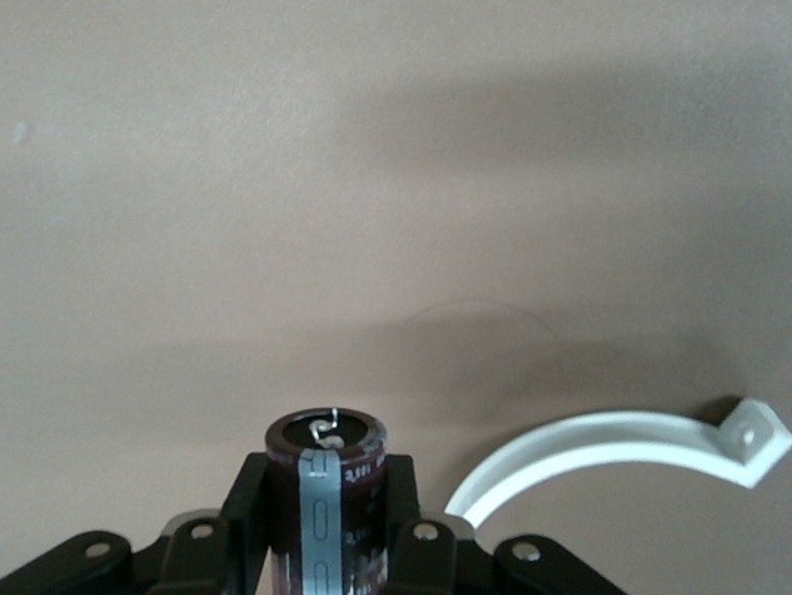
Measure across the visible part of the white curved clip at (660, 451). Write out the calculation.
True span ~ 12.2 cm
Edges: (463, 480), (791, 433)
Span in the image = sqrt((791 - 463)**2 + (480 - 433)**2) = 331 px
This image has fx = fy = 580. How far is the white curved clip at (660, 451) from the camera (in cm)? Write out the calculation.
Depth = focal length * true span / span in the image = 580 * 12.2 / 331 = 21.4 cm
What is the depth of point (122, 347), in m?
0.253
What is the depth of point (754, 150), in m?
0.204
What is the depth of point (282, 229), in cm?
23.1
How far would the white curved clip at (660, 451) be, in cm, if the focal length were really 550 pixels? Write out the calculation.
Depth = focal length * true span / span in the image = 550 * 12.2 / 331 = 20.3 cm
